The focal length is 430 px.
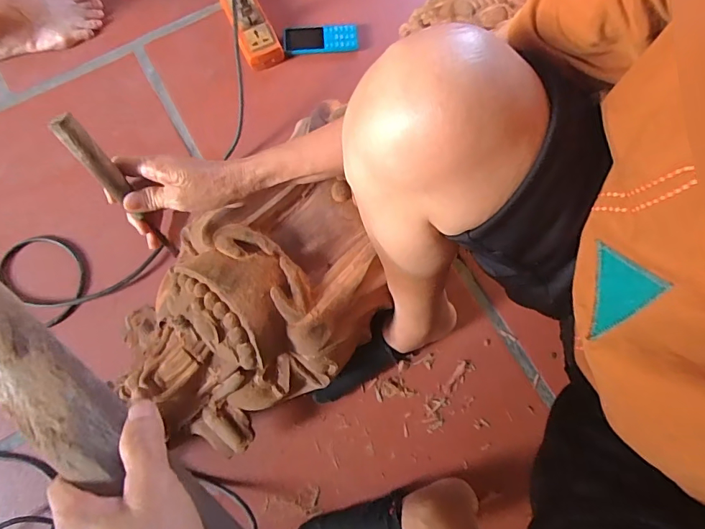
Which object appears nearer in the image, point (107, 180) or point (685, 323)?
point (685, 323)

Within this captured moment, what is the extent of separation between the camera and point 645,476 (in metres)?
0.311

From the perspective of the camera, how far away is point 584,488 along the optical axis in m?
0.312

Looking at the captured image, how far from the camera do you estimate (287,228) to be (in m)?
0.540

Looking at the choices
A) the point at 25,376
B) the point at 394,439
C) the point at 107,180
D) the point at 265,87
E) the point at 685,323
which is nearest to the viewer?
the point at 685,323

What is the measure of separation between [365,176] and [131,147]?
633 mm

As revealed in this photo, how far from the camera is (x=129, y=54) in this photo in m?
0.788

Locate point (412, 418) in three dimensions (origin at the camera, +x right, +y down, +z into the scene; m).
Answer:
(0.083, 0.215, 0.607)

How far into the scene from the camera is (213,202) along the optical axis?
0.425 meters

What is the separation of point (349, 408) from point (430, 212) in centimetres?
41.1

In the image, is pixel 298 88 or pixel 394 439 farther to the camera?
pixel 298 88

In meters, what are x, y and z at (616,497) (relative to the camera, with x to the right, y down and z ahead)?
(0.179, 0.158, 0.294)

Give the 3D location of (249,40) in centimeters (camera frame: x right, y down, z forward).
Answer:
(-17.1, -37.2, 72.4)

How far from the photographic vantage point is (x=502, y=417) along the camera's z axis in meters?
0.612

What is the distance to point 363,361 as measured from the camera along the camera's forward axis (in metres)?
0.583

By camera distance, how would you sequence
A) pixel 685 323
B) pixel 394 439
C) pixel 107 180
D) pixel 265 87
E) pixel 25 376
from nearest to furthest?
pixel 685 323 → pixel 25 376 → pixel 107 180 → pixel 394 439 → pixel 265 87

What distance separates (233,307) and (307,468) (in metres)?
0.267

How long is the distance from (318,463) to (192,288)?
29.6 centimetres

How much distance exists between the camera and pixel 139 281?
0.663m

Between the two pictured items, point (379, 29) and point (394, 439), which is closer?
point (394, 439)

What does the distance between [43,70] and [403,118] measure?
0.834m

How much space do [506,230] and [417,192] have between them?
0.073m

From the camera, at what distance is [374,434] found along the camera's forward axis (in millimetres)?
604
